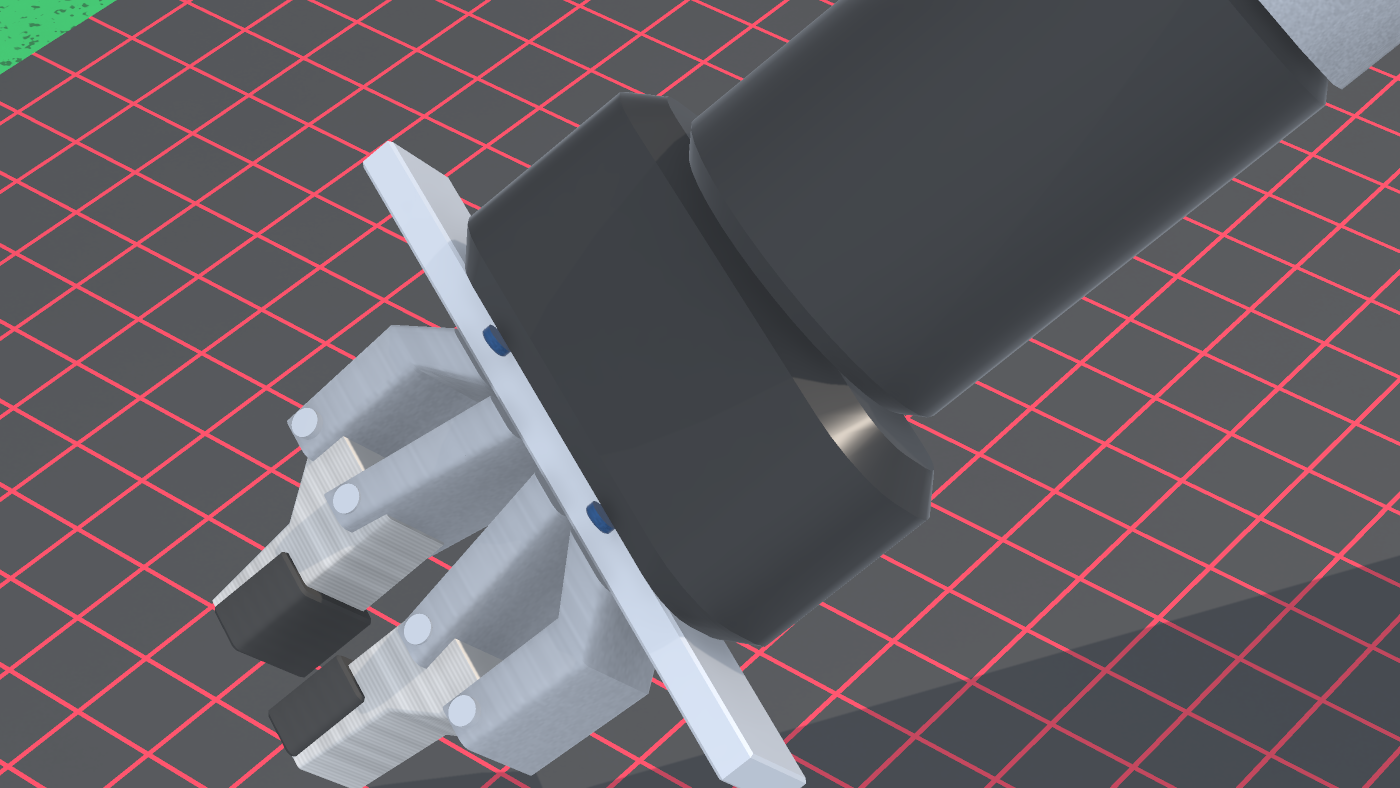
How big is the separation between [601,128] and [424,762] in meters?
0.181

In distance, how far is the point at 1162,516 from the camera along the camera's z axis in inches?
30.33

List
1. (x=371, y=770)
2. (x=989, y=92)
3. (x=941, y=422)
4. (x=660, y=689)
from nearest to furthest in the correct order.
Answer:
(x=989, y=92) < (x=371, y=770) < (x=660, y=689) < (x=941, y=422)

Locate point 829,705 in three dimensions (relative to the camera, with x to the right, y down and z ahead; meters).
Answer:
(0.024, 0.057, 0.731)

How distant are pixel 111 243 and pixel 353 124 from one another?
0.208 ft

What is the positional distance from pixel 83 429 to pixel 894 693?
0.572 ft

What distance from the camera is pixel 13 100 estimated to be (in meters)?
0.876

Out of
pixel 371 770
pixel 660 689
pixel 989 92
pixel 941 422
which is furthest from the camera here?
pixel 941 422

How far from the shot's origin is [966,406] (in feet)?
2.610

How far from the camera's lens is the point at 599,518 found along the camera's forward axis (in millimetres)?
559

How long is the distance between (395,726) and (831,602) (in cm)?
18.8

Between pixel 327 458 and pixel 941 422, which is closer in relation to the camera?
pixel 327 458

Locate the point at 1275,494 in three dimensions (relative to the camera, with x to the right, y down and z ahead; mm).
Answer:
(111, 19, 775)

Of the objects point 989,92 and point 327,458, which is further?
point 327,458

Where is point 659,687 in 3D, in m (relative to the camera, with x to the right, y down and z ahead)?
(-0.007, 0.054, 0.735)

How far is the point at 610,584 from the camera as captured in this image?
561 mm

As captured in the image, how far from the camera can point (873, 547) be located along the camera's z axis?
556mm

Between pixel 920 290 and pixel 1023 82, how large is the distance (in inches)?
1.25

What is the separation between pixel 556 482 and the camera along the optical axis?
22.46 inches

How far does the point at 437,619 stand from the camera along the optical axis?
1.870 ft

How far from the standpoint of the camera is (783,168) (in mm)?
546

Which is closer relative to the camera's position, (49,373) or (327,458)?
(327,458)

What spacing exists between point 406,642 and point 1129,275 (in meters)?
0.294
